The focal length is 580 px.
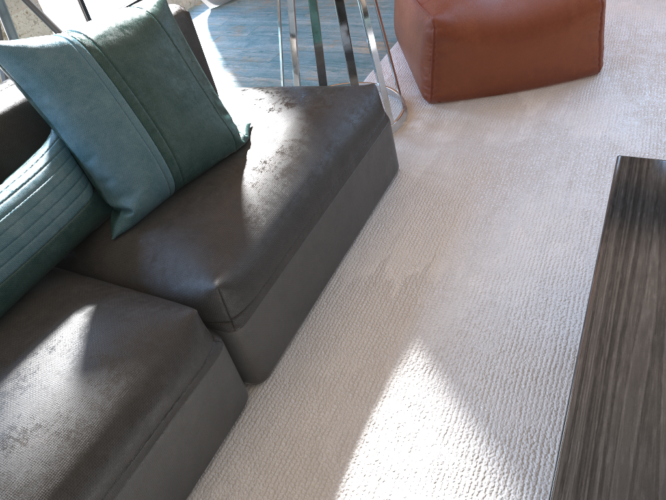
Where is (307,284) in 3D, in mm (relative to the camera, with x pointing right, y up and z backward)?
(-72, -97, -1607)

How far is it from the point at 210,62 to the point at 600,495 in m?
2.94

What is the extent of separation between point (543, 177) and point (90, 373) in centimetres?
154

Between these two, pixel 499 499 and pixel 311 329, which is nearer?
pixel 499 499

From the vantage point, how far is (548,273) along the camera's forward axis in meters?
1.62

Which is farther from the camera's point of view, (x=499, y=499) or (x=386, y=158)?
(x=386, y=158)

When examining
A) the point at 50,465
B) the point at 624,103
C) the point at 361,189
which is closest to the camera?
the point at 50,465

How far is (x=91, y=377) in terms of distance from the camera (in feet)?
3.65

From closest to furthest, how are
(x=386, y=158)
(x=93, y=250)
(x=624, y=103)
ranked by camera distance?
1. (x=93, y=250)
2. (x=386, y=158)
3. (x=624, y=103)

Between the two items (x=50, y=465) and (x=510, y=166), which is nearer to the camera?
(x=50, y=465)

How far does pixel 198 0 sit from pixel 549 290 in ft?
11.4

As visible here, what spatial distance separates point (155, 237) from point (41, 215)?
0.25 metres

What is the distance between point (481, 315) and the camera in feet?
5.07

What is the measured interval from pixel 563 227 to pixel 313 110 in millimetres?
844

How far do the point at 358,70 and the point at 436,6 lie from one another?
0.58m

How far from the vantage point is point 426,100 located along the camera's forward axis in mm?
2475

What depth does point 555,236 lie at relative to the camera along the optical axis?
1733mm

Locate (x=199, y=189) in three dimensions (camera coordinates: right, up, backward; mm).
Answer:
(-350, 158, -1516)

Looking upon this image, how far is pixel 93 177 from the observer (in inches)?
55.7

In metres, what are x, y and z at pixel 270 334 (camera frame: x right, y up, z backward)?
(-0.16, -0.22, -1.47)

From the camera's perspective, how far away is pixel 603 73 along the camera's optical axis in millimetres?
2442

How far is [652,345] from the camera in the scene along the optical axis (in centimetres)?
105

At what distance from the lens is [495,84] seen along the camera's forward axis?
7.85ft
